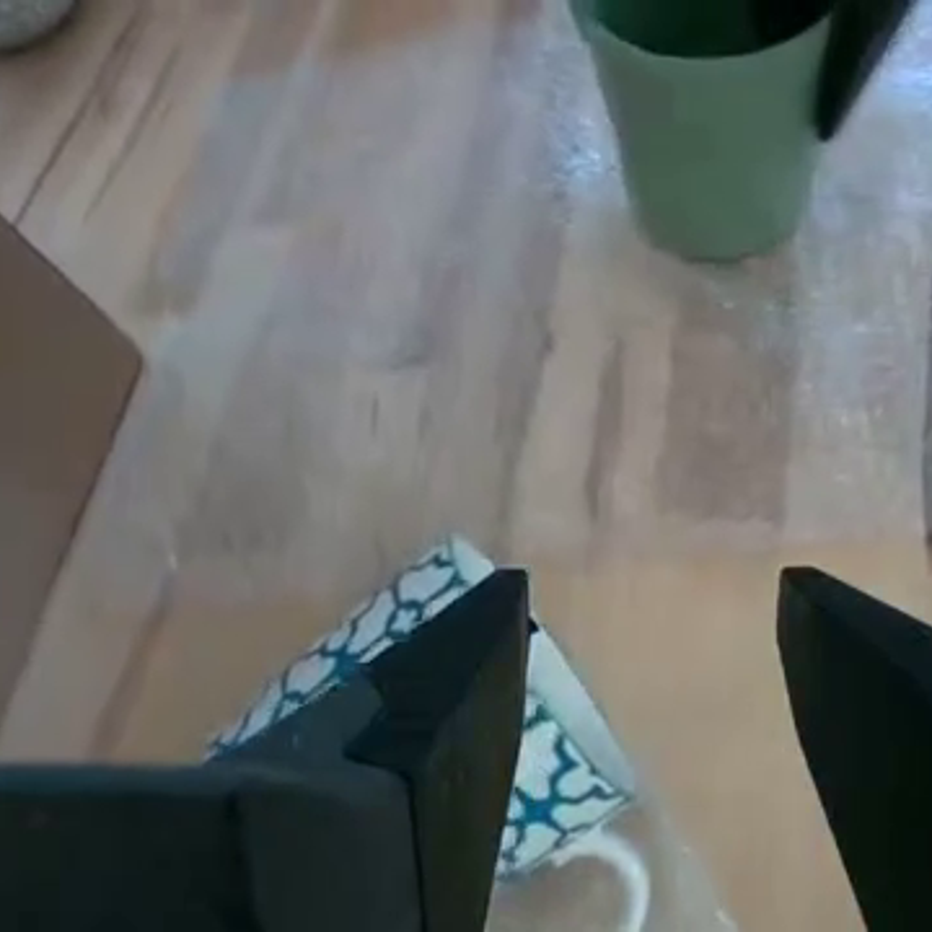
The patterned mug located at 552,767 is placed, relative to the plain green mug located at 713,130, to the left in this shot.
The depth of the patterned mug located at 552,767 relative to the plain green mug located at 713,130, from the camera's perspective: closer.
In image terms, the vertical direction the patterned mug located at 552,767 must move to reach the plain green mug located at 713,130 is up.
